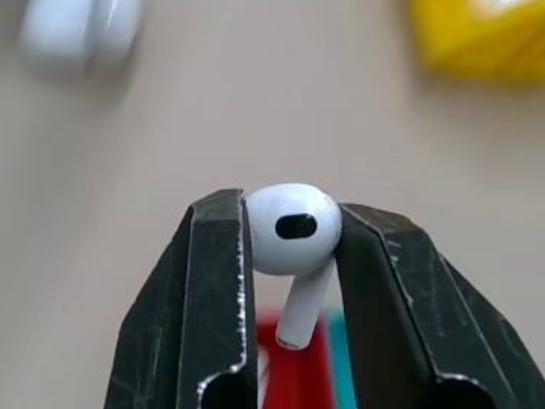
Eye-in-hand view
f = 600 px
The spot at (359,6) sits 33 centimetres from the camera.
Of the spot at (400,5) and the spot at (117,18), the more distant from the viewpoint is the spot at (400,5).
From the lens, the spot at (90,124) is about 26 centimetres away.
